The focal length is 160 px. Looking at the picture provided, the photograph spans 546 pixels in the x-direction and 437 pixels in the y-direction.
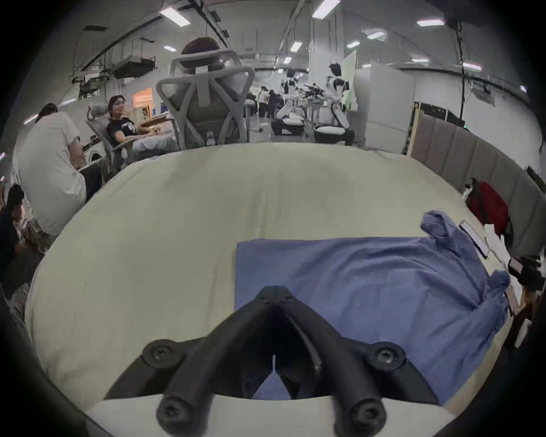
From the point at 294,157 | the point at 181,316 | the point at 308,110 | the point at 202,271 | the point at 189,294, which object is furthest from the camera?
the point at 308,110

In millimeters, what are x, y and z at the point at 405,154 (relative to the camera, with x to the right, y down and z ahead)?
(2729, -1349, 2457)

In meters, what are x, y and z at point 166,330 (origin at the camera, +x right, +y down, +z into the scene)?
(-0.139, 0.144, 0.146)

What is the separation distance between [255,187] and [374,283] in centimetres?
34.8

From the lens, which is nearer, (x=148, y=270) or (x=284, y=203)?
(x=148, y=270)

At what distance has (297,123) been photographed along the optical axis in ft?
9.93

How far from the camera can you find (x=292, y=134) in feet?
10.43

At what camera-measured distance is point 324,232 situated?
0.955 ft

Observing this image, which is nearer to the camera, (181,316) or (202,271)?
(181,316)

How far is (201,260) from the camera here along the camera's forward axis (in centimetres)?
24.0

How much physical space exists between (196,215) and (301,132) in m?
3.48

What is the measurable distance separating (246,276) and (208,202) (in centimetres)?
22.9

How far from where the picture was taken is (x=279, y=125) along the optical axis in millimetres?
3028

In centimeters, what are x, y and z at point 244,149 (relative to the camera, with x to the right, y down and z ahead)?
(-13.5, -32.7, 71.3)

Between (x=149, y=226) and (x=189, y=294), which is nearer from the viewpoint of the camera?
(x=189, y=294)

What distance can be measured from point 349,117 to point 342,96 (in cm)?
92.5

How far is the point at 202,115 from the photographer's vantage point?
728 millimetres

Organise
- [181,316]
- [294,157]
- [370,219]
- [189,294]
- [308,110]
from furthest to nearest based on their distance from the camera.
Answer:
[308,110], [294,157], [370,219], [189,294], [181,316]

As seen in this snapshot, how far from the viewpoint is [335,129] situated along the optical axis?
7.723ft

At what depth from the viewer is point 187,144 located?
0.85 m

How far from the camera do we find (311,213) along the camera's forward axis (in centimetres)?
33.3

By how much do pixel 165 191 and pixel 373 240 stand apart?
0.55 m

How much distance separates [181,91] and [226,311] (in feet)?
2.95
